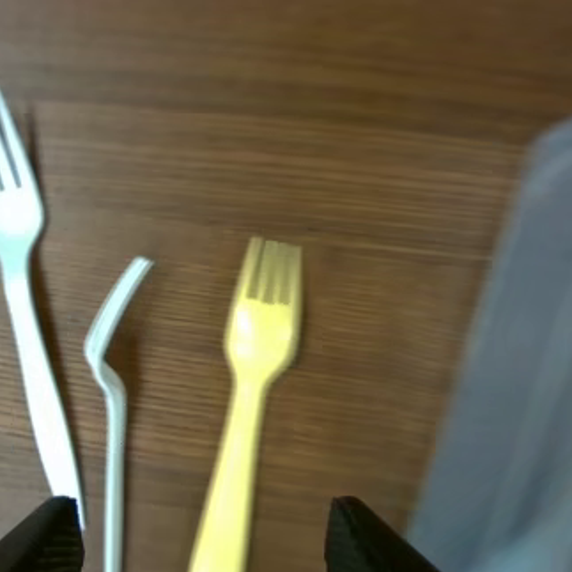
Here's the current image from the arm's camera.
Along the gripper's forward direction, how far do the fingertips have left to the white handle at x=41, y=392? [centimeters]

roughly 12.6 centimeters

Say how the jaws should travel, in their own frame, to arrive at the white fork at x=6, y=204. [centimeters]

left 7.9 centimeters, up 1.4 centimeters, forward 15.0 centimeters

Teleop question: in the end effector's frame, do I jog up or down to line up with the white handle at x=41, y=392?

down

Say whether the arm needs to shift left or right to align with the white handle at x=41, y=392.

left

